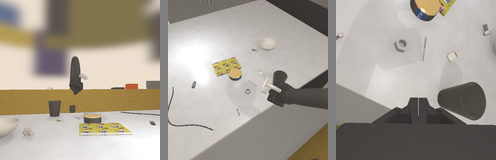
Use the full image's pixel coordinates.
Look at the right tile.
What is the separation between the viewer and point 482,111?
24.3 centimetres

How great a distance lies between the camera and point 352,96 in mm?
929

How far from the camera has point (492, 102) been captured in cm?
41.3

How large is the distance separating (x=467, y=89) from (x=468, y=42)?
8.34 inches

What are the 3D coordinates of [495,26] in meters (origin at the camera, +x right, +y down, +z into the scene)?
(0.372, -0.248, 0.491)

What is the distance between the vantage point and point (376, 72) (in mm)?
241

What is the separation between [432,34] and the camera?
32.4 cm

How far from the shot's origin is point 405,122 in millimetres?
99

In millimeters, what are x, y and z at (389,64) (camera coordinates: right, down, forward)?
(-66, -37, 255)

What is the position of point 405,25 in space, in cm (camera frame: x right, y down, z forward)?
(-2.9, -15.1, 28.7)

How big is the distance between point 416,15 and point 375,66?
0.189m

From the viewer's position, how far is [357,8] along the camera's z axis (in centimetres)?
23.9

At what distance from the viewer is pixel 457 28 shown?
0.377 metres

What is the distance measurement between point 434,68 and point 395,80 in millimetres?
124

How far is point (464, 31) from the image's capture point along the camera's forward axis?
1.282 feet
